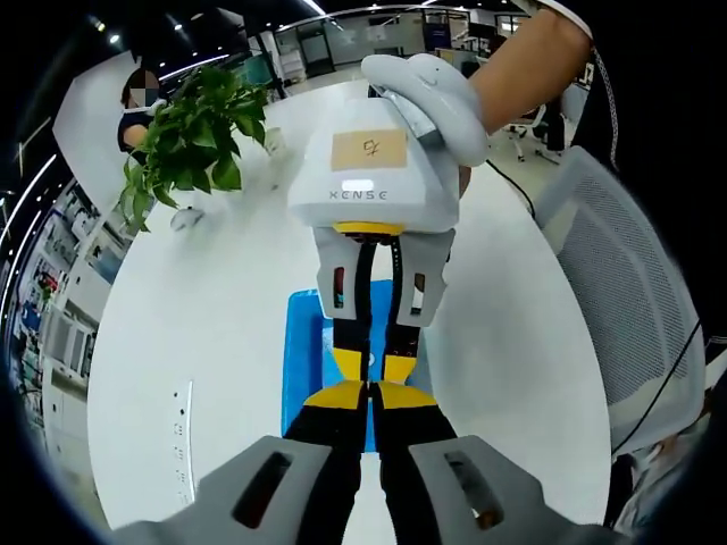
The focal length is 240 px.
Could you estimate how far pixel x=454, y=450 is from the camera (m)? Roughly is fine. Approx. 0.05 metres
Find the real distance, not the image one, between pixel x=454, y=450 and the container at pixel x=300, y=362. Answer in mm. Approx. 218 millimetres
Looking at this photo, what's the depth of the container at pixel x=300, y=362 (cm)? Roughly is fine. Approx. 24 centimetres
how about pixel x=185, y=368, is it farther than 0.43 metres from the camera No
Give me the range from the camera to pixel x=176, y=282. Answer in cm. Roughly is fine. Approx. 39 centimetres
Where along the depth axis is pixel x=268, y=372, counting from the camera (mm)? Approx. 263 millimetres
